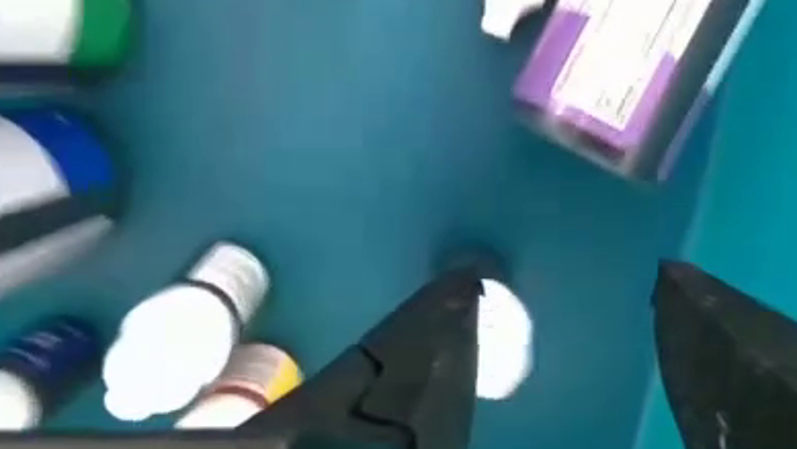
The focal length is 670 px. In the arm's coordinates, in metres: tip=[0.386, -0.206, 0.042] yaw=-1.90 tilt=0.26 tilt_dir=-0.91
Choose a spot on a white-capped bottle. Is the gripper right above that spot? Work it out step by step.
White-capped bottle: pixel (498, 341)
Going straight down, the gripper lands at: (512, 214)
Offset right in the image: about -0.008 m
Offset up in the image: about -0.017 m
Image right, in the arm's axes = (cos(yaw), sin(yaw)) = (cos(-1.90), sin(-1.90)) = (-0.323, -0.946)
Image up, in the arm's axes = (-sin(yaw), cos(yaw)) = (0.946, -0.323)
Move = offset right * image right + offset up * image up = -0.008 * (-0.323, -0.946) + (-0.017) * (0.946, -0.323) = (-0.013, 0.013) m
New position = tip + move = (0.386, -0.206) + (-0.013, 0.013) = (0.373, -0.193) m
Length of the move = sqrt((-0.013)^2 + 0.013^2) = 0.018 m
Lined up (within 0.02 m)? 0.018 < 0.02, so yes
